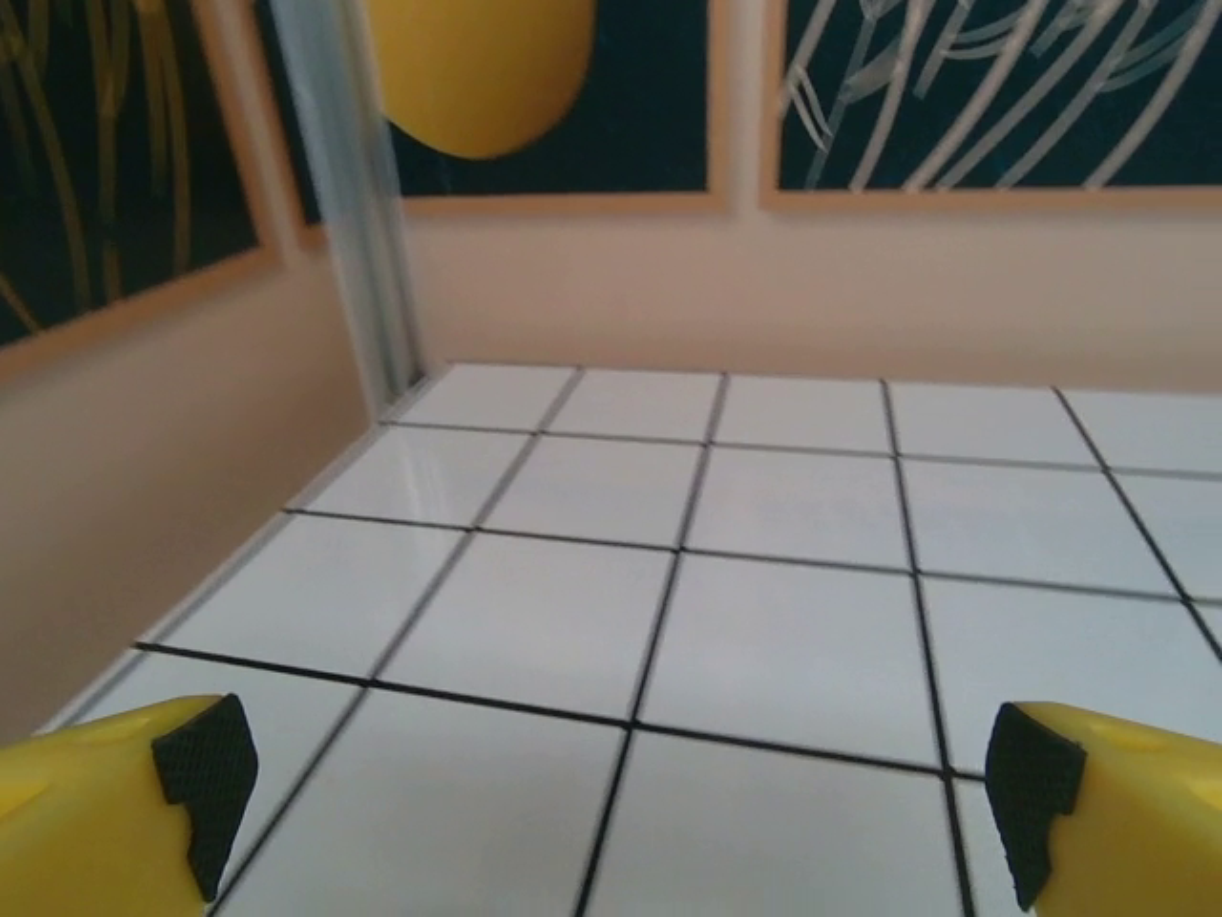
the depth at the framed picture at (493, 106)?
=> Approx. 48.3cm
